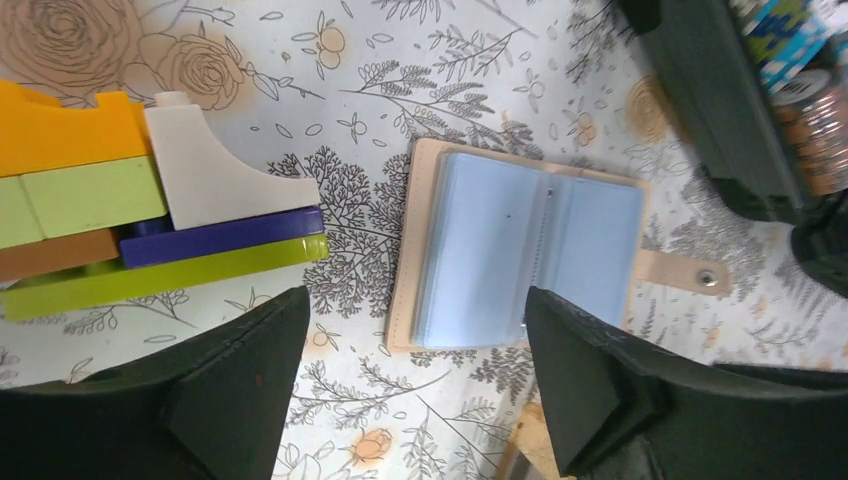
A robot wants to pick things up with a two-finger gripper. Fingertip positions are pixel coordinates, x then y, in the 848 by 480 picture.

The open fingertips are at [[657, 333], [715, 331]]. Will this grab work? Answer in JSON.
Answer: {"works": false, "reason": "misses"}

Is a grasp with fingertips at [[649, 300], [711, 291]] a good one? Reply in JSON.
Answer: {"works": false, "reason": "slips"}

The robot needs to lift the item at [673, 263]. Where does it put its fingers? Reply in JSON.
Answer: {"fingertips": [[669, 301], [684, 238]]}

